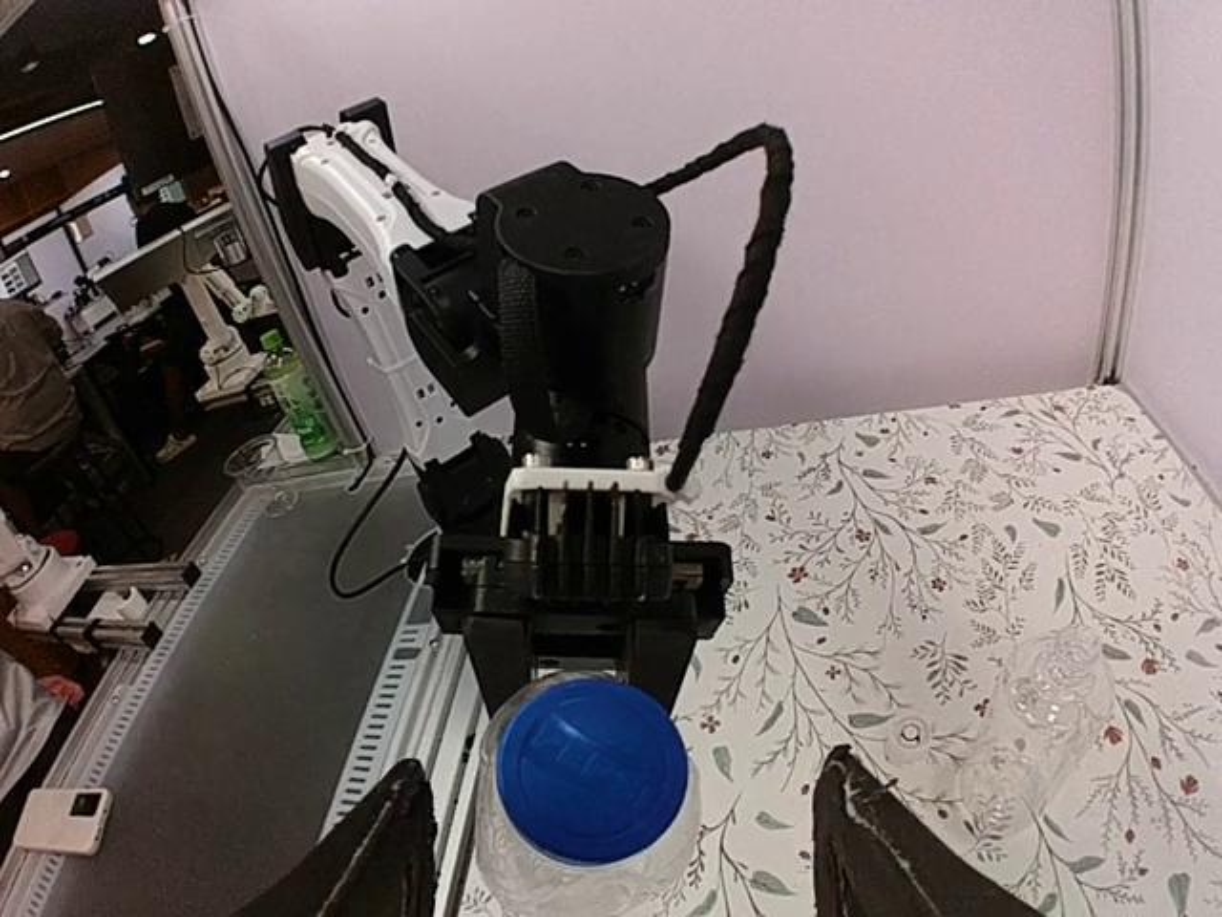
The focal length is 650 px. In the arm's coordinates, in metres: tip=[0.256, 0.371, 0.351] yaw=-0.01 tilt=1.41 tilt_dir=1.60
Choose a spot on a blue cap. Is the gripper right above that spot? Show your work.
Blue cap: pixel (592, 765)
Going straight down, the gripper lands at: (622, 789)
Error right in the image ≈ -0.001 m
Error up in the image ≈ -0.001 m
Image right, in the arm's axes = (cos(yaw), sin(yaw)) = (cos(-0.01), sin(-0.01)) = (1.000, -0.010)
Image up, in the arm's axes = (-sin(yaw), cos(yaw)) = (0.010, 1.000)
Move = error right × image right + error up × image up = -0.001 × (1.000, -0.010) + (-0.001) × (0.010, 1.000) = (-0.001, -0.001) m
Target = tip + move = (0.256, 0.371) + (-0.001, -0.001) = (0.255, 0.370) m
Distance to move = √((-0.001)² + (-0.001)²) = 0.001 m
Lined up (within 0.02 m)? 0.001 < 0.02, so yes
